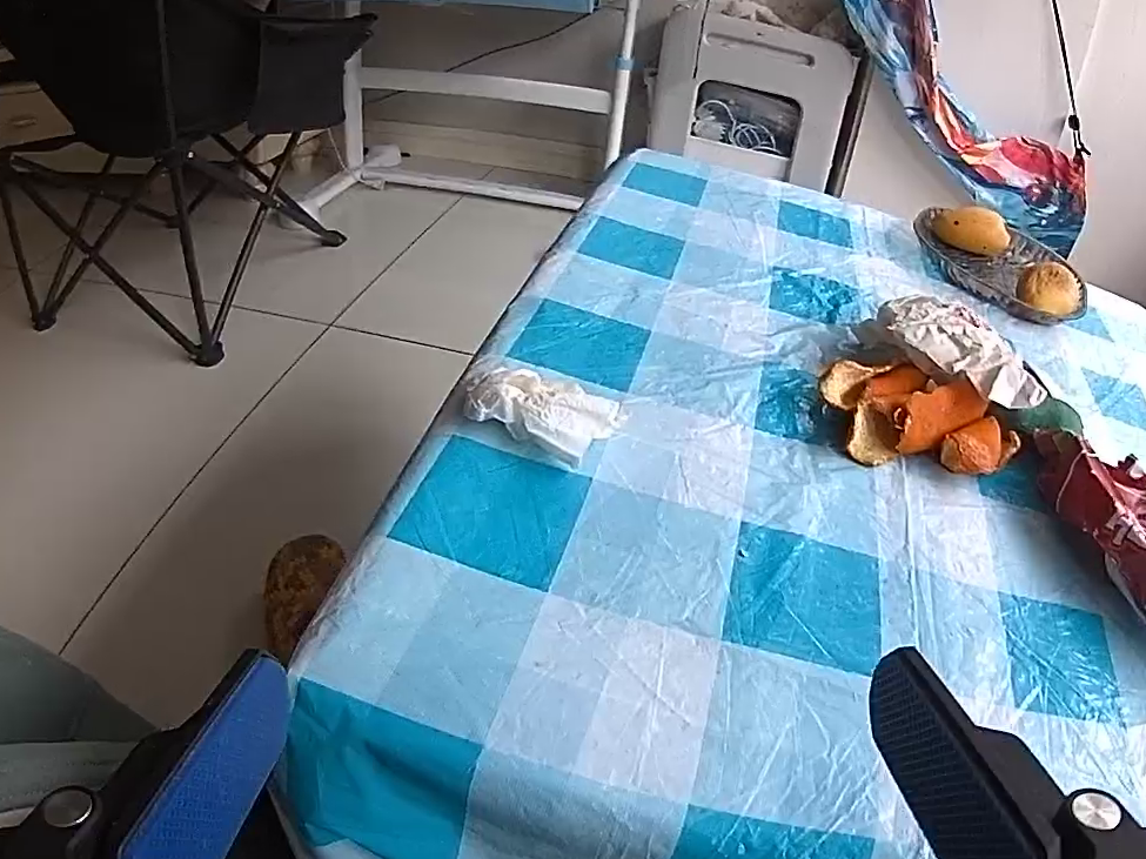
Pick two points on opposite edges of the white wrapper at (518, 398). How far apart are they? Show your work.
Actual span ~ 5.5 cm
Edge pixels: (469, 377), (603, 437)
Span in the image = sqrt((603 - 469)**2 + (437 - 377)**2) = 147 px
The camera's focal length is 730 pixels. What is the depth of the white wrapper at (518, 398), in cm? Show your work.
Distance = focal length * actual span / span in the image = 730 * 5.5 / 147 = 27.3 cm
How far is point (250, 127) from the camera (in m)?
0.87
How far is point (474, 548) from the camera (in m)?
0.23
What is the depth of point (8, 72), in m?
1.30
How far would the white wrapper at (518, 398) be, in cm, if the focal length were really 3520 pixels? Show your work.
Distance = focal length * actual span / span in the image = 3520 * 5.5 / 147 = 131.7 cm
